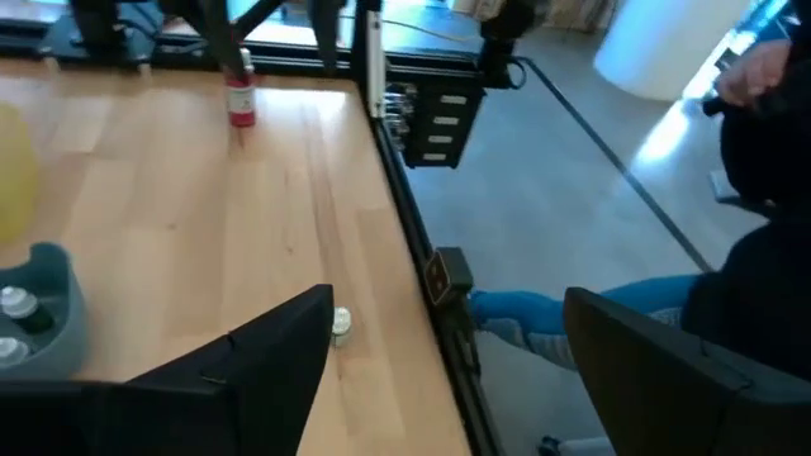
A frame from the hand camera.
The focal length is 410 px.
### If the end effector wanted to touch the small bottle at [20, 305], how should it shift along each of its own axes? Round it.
left by 29 cm, down by 10 cm, forward by 16 cm

